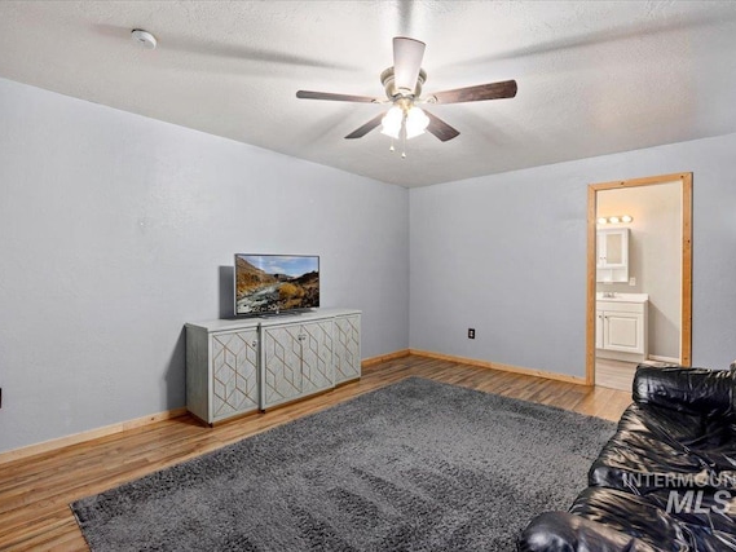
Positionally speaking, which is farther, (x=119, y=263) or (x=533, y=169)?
(x=533, y=169)

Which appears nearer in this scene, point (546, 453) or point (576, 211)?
point (546, 453)

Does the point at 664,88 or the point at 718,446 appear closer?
the point at 718,446

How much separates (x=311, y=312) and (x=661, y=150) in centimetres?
391

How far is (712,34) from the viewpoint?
6.58ft

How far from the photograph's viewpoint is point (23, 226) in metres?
2.61

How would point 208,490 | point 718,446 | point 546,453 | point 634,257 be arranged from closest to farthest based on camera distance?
point 718,446
point 208,490
point 546,453
point 634,257

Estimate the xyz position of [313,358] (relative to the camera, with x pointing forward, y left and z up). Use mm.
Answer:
(3872, 550, -836)

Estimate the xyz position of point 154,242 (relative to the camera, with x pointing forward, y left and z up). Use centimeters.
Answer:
(322, 179, 28)

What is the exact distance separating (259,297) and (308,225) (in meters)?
1.17

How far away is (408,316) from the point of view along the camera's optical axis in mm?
5839

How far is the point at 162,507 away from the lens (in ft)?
6.76

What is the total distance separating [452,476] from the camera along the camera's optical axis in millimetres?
2363

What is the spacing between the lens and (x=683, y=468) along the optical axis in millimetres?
1660

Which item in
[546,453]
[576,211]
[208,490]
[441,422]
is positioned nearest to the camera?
[208,490]

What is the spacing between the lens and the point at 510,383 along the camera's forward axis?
4.31 metres

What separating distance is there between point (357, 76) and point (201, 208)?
6.27 ft

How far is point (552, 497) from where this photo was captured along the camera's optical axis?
7.00ft

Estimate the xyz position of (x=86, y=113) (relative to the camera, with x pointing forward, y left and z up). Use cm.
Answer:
(285, 209, 121)

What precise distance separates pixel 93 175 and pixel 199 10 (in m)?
1.71

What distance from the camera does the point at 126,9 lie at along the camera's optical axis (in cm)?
186

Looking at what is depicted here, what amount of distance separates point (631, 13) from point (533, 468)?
8.48ft

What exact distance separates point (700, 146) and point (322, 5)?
380 centimetres
